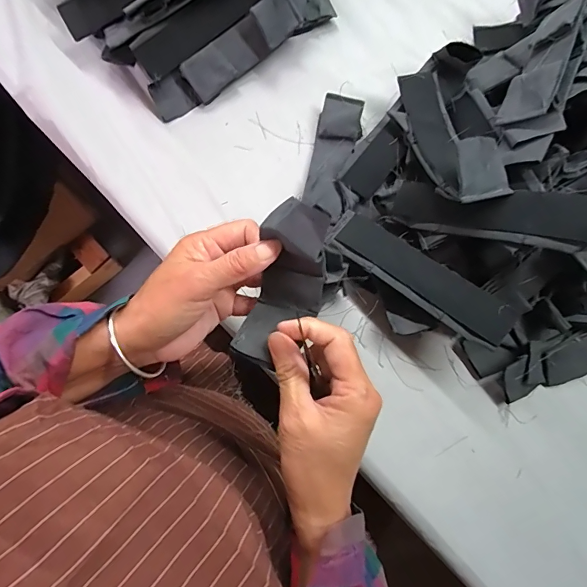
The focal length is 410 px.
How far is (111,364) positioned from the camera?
28.1 centimetres

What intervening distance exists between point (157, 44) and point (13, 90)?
187mm

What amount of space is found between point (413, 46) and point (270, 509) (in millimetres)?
541

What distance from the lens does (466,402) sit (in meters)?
0.42

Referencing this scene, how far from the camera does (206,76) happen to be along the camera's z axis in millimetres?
461

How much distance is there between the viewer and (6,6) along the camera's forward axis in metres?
0.51

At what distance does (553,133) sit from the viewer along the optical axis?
349mm

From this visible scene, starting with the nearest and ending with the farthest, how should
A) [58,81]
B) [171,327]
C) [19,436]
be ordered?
1. [19,436]
2. [171,327]
3. [58,81]

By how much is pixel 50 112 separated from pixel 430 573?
0.75m

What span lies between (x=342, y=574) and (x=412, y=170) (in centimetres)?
37.3

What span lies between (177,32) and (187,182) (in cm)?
16.1

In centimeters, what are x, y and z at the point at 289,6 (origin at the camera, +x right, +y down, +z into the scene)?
(-0.5, -32.6, 46.1)

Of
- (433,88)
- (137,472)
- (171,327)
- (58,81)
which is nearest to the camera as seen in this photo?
(137,472)

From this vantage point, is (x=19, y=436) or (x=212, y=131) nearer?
(x=19, y=436)

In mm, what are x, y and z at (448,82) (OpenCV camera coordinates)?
(170, -232, 447)

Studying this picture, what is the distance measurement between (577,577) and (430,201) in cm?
76.7

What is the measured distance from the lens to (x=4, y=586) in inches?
6.04

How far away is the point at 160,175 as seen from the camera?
474 millimetres

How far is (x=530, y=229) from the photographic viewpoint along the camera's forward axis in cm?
33.1

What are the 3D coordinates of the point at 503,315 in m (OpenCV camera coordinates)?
(0.187, 0.020, 0.361)

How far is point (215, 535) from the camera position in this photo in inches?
8.56

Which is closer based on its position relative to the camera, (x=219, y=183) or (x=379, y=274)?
(x=379, y=274)

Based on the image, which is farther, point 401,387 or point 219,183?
point 219,183
